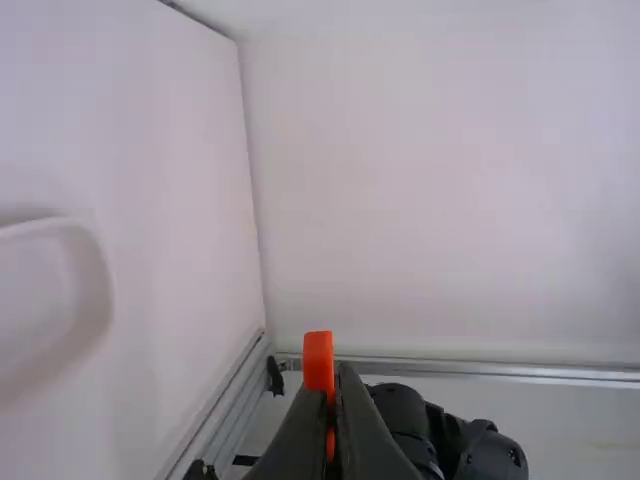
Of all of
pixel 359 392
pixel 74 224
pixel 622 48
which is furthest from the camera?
pixel 622 48

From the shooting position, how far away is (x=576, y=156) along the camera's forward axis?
2.615 ft

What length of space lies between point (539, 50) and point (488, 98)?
0.123 meters

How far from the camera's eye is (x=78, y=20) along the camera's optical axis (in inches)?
16.89

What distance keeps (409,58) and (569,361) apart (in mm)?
785

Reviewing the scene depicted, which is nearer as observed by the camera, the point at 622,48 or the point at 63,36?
the point at 63,36

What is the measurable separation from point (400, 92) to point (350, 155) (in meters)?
0.170

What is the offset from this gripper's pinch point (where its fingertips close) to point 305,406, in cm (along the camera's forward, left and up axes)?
(-2.3, 0.5, 0.4)

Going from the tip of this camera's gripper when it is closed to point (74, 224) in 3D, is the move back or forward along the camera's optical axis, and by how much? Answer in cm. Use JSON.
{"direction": "forward", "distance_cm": 27.8}

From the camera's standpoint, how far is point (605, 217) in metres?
0.817

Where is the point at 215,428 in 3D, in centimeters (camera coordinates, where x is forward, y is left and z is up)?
(67.1, 19.6, -32.0)

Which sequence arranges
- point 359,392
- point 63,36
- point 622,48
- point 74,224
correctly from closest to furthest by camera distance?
point 359,392
point 74,224
point 63,36
point 622,48

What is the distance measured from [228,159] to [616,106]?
2.567ft

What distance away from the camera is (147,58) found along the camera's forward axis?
548 millimetres

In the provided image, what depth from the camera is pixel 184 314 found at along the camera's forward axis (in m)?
0.638

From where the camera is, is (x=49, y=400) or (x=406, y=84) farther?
(x=406, y=84)

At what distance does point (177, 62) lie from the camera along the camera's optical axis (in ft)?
2.049

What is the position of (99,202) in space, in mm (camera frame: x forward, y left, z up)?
(456, 270, 48)

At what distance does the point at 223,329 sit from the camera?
30.92 inches

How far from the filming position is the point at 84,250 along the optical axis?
402 millimetres

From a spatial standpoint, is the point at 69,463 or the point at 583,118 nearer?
the point at 69,463

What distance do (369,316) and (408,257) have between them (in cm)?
18.3

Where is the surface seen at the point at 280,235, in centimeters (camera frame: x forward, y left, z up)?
(96.8, 11.9, 2.0)

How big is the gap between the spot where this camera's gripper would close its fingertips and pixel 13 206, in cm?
39.5

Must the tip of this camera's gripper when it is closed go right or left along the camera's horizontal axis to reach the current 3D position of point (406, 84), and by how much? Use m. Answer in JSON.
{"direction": "right", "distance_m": 0.164}

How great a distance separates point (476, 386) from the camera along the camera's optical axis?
37.33 inches

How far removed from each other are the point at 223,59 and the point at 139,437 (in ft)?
2.275
